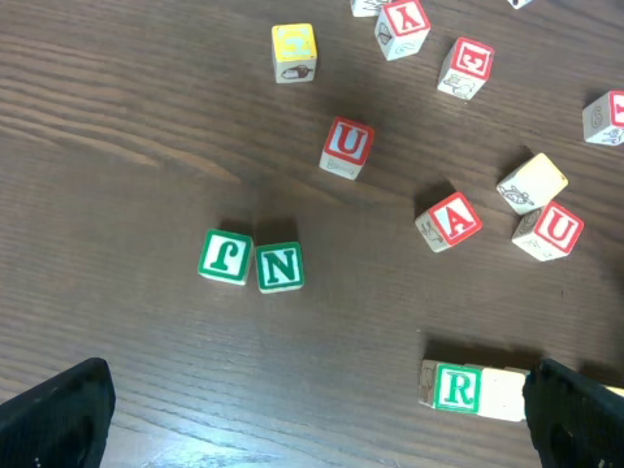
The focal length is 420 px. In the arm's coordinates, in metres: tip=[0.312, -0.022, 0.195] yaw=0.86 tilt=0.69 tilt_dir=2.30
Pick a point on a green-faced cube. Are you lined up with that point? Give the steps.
Green-faced cube: at (226, 248)
Where the gripper would land if lowered straight down: (279, 350)
Error right in the picture ~ -0.037 m
Error up in the picture ~ 0.064 m
Picture right, in the arm's axes = (cos(yaw), sin(yaw)) = (cos(0.86), sin(0.86)) = (0.652, 0.758)
Picture up, in the arm's axes = (-sin(yaw), cos(yaw)) = (-0.758, 0.652)
Move = error right * picture right + error up * picture up = -0.037 * (0.652, 0.758) + 0.064 * (-0.758, 0.652) = (-0.073, 0.014) m
Goal = tip + move = (0.312, -0.022) + (-0.073, 0.014) = (0.239, -0.008) m
Length of the move = sqrt((-0.073)**2 + 0.014**2) = 0.074 m
Lined up (within 0.02 m)? 0.074 >= 0.02, so no
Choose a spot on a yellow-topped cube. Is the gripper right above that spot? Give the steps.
Yellow-topped cube: at (293, 46)
Where the gripper would land if lowered straight down: (279, 350)
Error right in the picture ~ 0.003 m
Error up in the picture ~ 0.215 m
Picture right, in the arm's axes = (cos(yaw), sin(yaw)) = (cos(0.86), sin(0.86)) = (0.652, 0.758)
Picture up, in the arm's axes = (-sin(yaw), cos(yaw)) = (-0.758, 0.652)
Move = error right * picture right + error up * picture up = 0.003 * (0.652, 0.758) + 0.215 * (-0.758, 0.652) = (-0.161, 0.142) m
Goal = tip + move = (0.312, -0.022) + (-0.161, 0.142) = (0.151, 0.120) m
Length of the move = sqrt((-0.161)**2 + 0.142**2) = 0.215 m
Lined up (within 0.02 m)? 0.215 >= 0.02, so no
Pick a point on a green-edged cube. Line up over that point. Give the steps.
Green-edged cube: at (278, 258)
Where the gripper would land if lowered straight down: (279, 350)
Error right in the picture ~ -0.003 m
Error up in the picture ~ 0.059 m
Picture right, in the arm's axes = (cos(yaw), sin(yaw)) = (cos(0.86), sin(0.86)) = (0.652, 0.758)
Picture up, in the arm's axes = (-sin(yaw), cos(yaw)) = (-0.758, 0.652)
Move = error right * picture right + error up * picture up = -0.003 * (0.652, 0.758) + 0.059 * (-0.758, 0.652) = (-0.047, 0.036) m
Goal = tip + move = (0.312, -0.022) + (-0.047, 0.036) = (0.265, 0.014) m
Length of the move = sqrt((-0.047)**2 + 0.036**2) = 0.059 m
Lined up already (within 0.02 m)? 0.059 >= 0.02, so no
